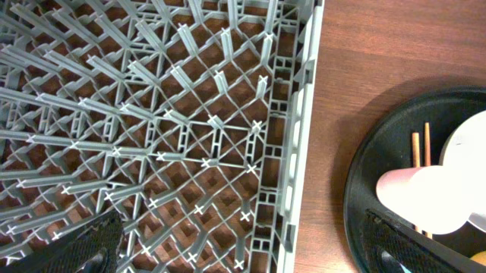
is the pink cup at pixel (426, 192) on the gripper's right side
Yes.
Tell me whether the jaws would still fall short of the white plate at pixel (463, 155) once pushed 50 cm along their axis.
No.
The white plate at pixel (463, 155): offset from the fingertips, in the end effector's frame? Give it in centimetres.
Move the gripper 32.9 cm to the right, 11.4 cm down and 24.6 cm forward.
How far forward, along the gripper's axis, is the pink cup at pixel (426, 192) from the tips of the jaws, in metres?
0.153 m ahead.
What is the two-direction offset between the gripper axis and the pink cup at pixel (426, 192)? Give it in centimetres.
The alignment correction needed for the pink cup at pixel (426, 192) in the gripper's frame is 21.0 cm to the right and 10.9 cm down.
